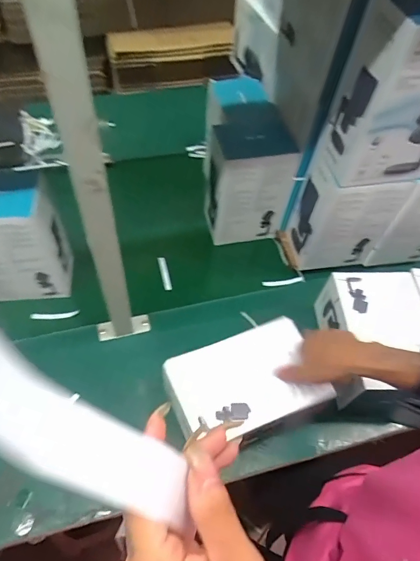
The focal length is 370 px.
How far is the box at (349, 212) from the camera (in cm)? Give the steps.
Opposite edges: (296, 267), (414, 184)
Real size ≈ 29.6 cm
Apparent size = sqrt((414 - 296)^2 + (267 - 184)^2) = 144 px
Depth = focal length * real size / apparent size = 370 * 29.6 / 144 = 76.1 cm
